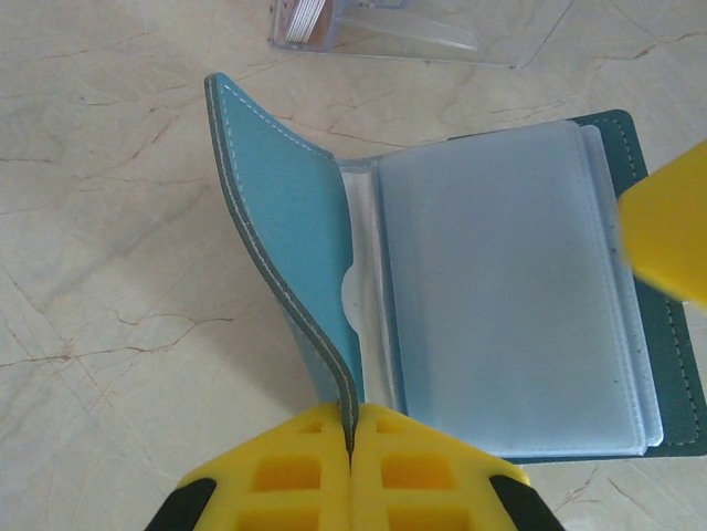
Query: Judge whether the teal card holder near [530, 276] lies more than 60 mm away from the camera. Reply YES or NO.
Result: YES.
Query: Length of the straight line joining the surface at [451, 33] and the teal card holder near [530, 276]? No need to be exact.
Result: Best guess: 109 mm.
Query: What is the direct line distance between the credit cards near [307, 17] and the surface at [382, 75]? No need to be exact.
Result: Straight line: 35 mm.
Query: Q: distance between the surface at [568, 138] and the surface at [192, 162]? No need to be exact.
Result: It comes to 124 mm.
Query: how far away is the credit cards near [307, 17] from the camera in this shot
No need to be exact.
Result: The camera is 150 mm from the credit cards near [307, 17].
